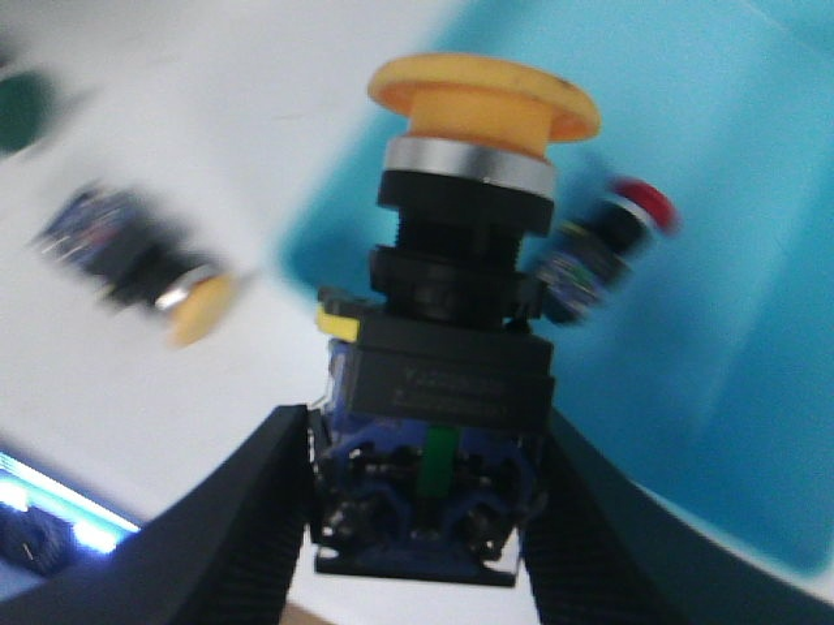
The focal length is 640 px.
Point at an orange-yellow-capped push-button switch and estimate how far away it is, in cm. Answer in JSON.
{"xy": [473, 98], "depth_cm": 9.7}
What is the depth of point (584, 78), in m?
0.365
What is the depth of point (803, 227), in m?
0.350
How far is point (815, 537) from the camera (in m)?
0.239
